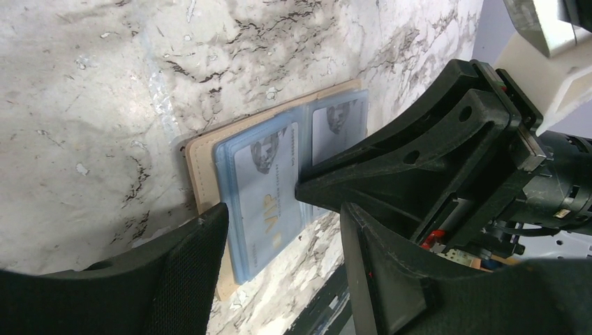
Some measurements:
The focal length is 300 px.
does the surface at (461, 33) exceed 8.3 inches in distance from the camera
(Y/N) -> Y
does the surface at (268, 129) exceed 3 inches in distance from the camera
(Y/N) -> Y
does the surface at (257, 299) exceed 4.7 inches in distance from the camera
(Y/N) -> Y
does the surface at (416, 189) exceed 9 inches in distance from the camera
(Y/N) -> N
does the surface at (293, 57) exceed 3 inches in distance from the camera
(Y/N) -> Y
